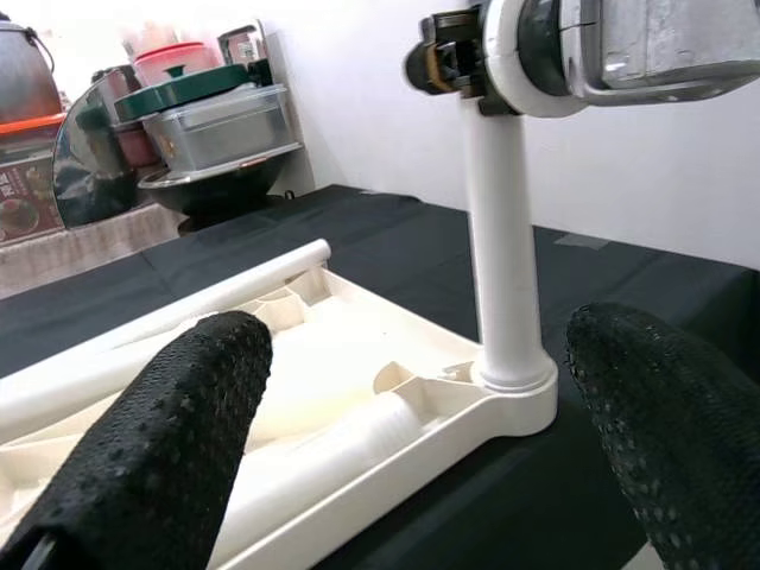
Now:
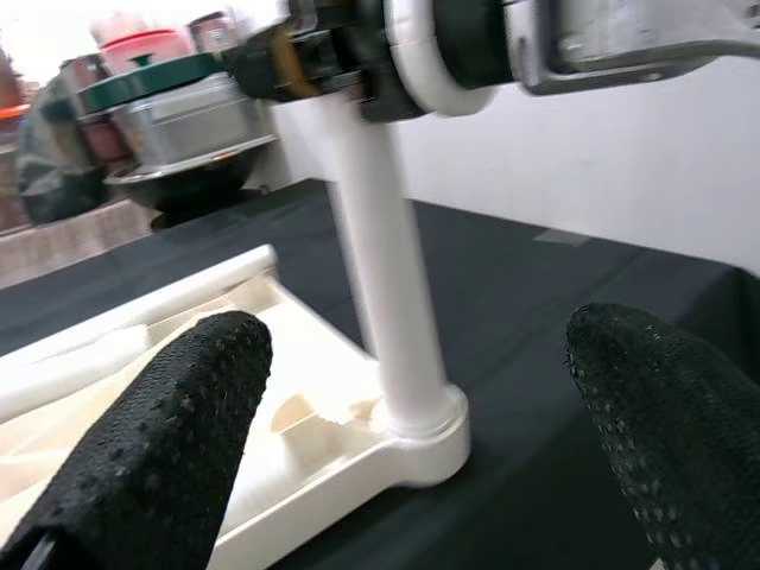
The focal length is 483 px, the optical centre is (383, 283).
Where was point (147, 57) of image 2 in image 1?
[181, 68]
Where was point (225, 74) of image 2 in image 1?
[253, 84]
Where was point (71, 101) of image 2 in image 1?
[106, 110]
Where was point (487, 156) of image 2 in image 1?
hidden
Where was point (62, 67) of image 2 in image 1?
[95, 77]
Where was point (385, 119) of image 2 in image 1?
moved
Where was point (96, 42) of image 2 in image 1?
[128, 54]
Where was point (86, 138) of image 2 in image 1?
[118, 145]
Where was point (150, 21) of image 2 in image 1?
[179, 34]
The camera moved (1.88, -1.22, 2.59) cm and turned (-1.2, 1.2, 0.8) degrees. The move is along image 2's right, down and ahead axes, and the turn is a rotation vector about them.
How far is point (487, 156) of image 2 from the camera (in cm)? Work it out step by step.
In image 1: hidden, so can't triangulate
Depth by eye ≈ 57.2 cm
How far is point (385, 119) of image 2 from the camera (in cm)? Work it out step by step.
In image 1: it moved, so can't triangulate
Depth by eye ≈ 20.4 cm
